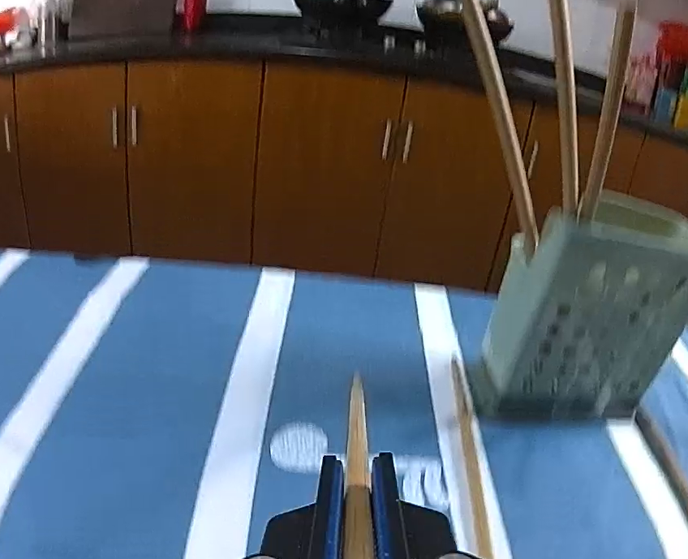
Estimate the distance from the camera to the spot at (x=608, y=303).
1: 10.2 inches
2: 4.6 inches
1

What is the distance between the camera and the spot at (x=294, y=338)?
1: 5.8 inches
2: 13.9 inches
3: 21.5 inches
4: 9.0 inches
2

Does the gap between the lens and the spot at (x=531, y=337) exceed 6.3 inches?
1: Yes
2: No
1

How far away does the spot at (x=336, y=428) sit from the point where this was shot?
1: 11.1 inches
2: 18.8 inches
3: 6.6 inches
4: 3.9 inches
1

The spot at (x=546, y=244): less than 18 inches from camera?
1: Yes
2: No
1

Estimate the distance from the camera to the spot at (x=140, y=257).
1: 111.4 inches
2: 213.9 inches
3: 58.1 inches
4: 410.6 inches
3

I'd like the distance from the camera to the spot at (x=96, y=208).
1: 25.0 inches
2: 118.3 inches
3: 54.3 inches
3

